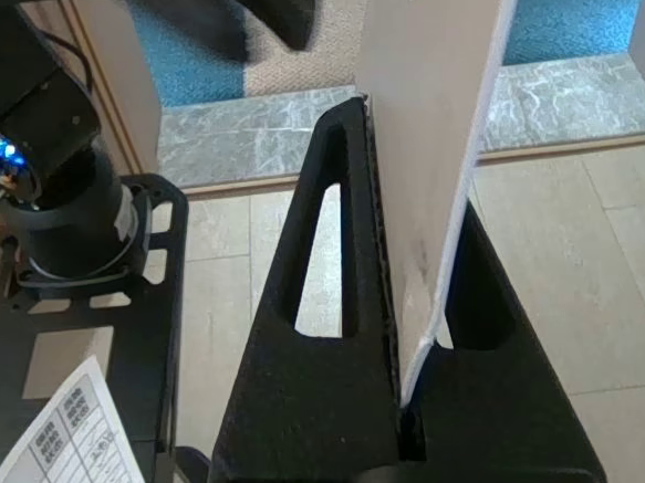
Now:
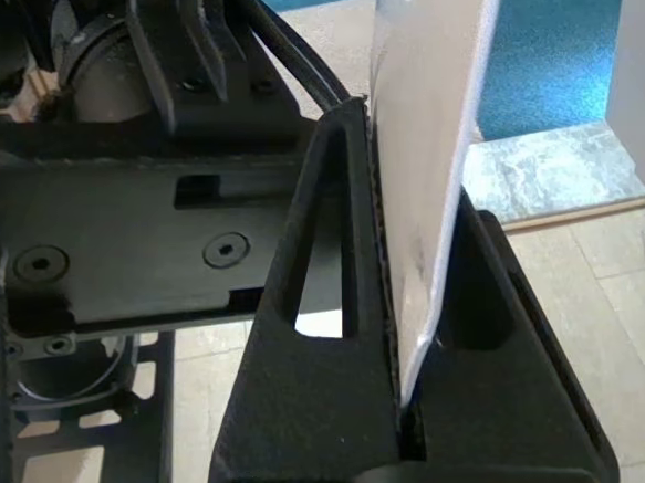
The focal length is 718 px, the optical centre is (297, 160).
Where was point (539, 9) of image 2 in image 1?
out of view
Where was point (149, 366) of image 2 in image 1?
[161, 253]
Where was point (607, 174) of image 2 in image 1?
[624, 106]
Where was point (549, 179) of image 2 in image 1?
[565, 107]
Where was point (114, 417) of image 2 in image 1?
[124, 299]
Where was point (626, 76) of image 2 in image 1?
out of view
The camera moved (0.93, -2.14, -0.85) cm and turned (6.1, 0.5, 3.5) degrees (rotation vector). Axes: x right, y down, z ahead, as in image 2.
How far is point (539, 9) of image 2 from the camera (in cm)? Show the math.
Same point in image 1: out of view, so can't triangulate
Estimated depth ~ 185.1 cm
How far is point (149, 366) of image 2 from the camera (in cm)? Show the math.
Same point in image 1: (161, 253)
Lens distortion: small
With the camera's turn undone = (161, 253) rotated by (-6.1, -0.5, -3.5) degrees = (160, 341)
Shift in y = 341 - 366 = -25 px
Pixels from centre = 341 - 160 = 181 px
Depth = (focal length * move down - pixels from centre * move ahead) / shift = (718 * (-2.14) - 181 * (-0.85)) / (-25) = (-1536.52 - (-153.85)) / (-25) = -1382.67 / (-25) = 55.3 cm
